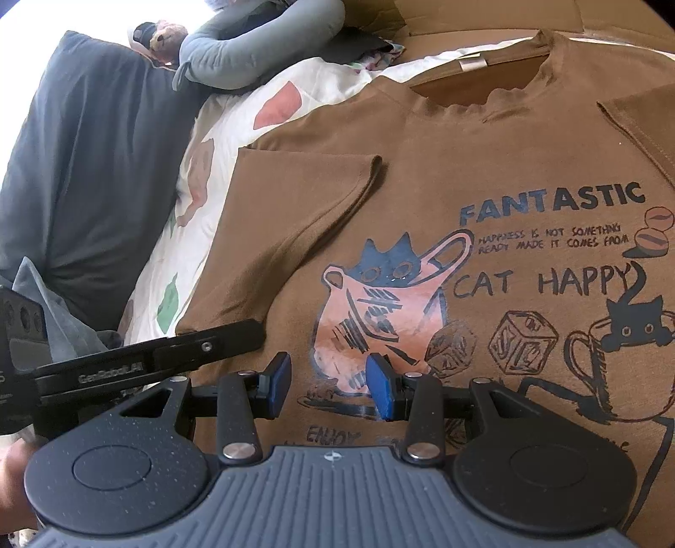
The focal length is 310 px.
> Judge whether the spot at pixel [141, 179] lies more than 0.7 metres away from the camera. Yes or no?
No.
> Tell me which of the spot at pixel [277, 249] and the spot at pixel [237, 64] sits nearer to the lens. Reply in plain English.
The spot at pixel [277, 249] is closer.
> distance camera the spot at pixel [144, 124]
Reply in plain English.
Roughly 0.411 metres.
